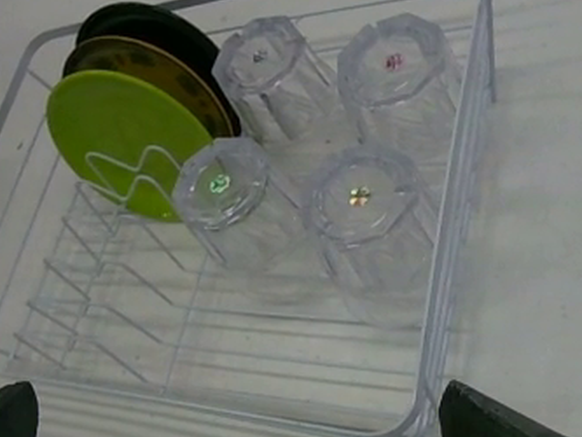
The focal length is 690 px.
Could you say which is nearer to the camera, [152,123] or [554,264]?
[554,264]

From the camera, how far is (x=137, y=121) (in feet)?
1.652

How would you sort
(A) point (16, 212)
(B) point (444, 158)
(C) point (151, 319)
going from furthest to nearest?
1. (A) point (16, 212)
2. (C) point (151, 319)
3. (B) point (444, 158)

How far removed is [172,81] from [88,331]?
0.223 metres

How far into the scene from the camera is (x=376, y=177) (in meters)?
0.379

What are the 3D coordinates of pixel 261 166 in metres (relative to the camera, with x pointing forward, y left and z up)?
(0.417, 0.018, 0.030)

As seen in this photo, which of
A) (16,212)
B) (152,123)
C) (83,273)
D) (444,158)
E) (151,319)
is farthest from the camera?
(16,212)

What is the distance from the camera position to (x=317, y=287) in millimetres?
487

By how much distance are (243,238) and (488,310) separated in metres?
0.156

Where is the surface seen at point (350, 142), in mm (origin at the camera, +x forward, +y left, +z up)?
(538, -44, 57)

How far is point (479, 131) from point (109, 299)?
321 millimetres

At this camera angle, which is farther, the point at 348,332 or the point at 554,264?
the point at 348,332

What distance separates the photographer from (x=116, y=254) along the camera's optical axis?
0.595 meters

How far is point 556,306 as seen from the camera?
1.347 feet

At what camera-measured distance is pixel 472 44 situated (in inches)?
15.45

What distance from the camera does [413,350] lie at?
433mm

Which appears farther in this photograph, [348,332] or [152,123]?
[152,123]

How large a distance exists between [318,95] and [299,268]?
122mm

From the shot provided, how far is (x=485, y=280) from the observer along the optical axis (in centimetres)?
43.8

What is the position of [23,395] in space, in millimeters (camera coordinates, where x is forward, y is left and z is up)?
(133, 54, -36)

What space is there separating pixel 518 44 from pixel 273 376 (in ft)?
0.969

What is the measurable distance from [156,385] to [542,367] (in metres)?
0.271

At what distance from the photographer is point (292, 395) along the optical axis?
0.452m
